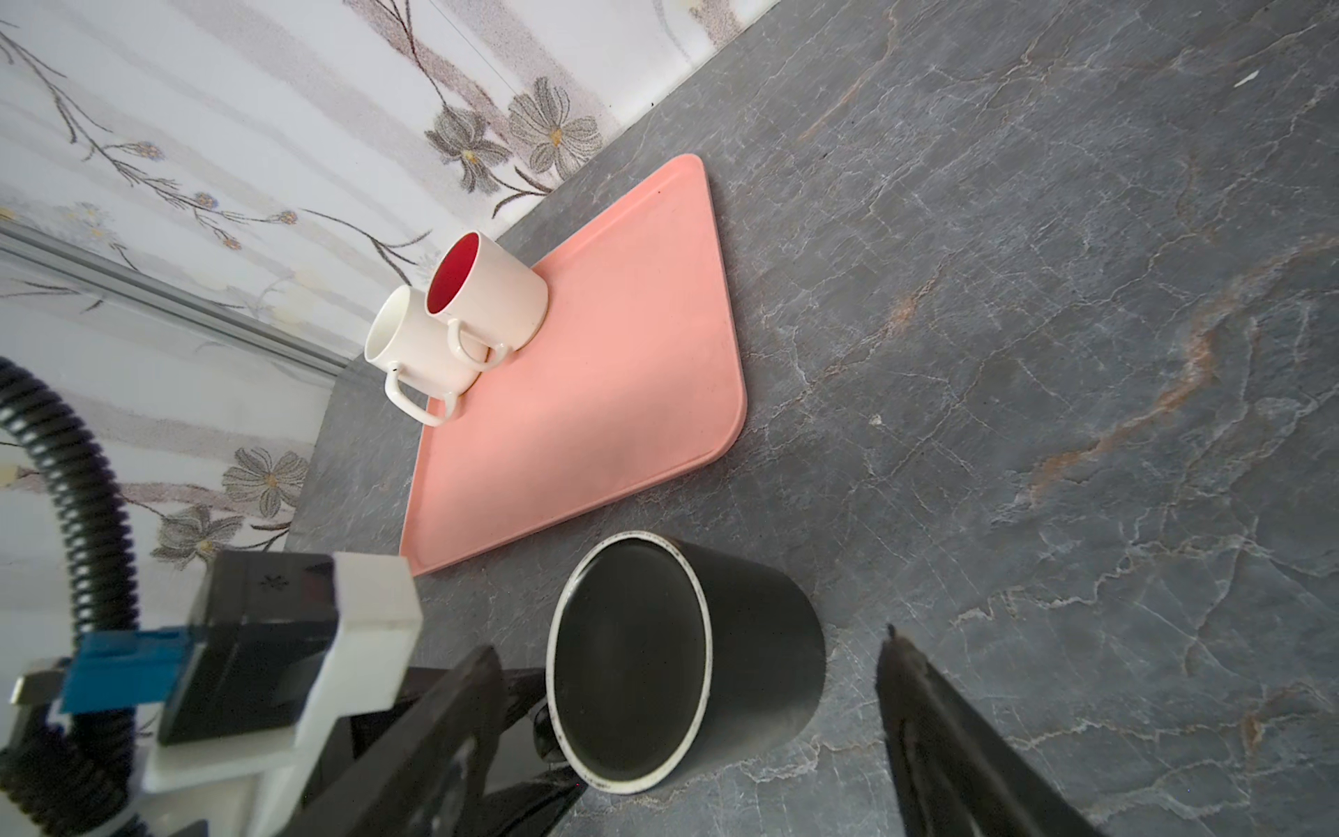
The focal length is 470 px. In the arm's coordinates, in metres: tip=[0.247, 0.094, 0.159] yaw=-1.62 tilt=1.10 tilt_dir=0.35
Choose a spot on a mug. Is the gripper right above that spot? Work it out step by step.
Mug: pixel (689, 653)
Where the gripper would land: (895, 671)
Error right in the picture ≈ -0.044 m
Error up in the picture ≈ 0.006 m
Picture right, in the arm's axes = (cos(yaw), sin(yaw)) = (cos(-1.62), sin(-1.62)) = (-0.049, -0.999)
Picture up, in the arm's axes = (-sin(yaw), cos(yaw)) = (0.999, -0.049)
Move = error right · picture right + error up · picture up = -0.044 · (-0.049, -0.999) + 0.006 · (0.999, -0.049) = (0.008, 0.044) m
Goal = tip + move = (0.247, 0.094) + (0.008, 0.044) = (0.255, 0.138) m
Distance to move = √(0.008² + 0.044²) = 0.045 m
Lined up (within 0.02 m)? 0.045 ≥ 0.02, so no
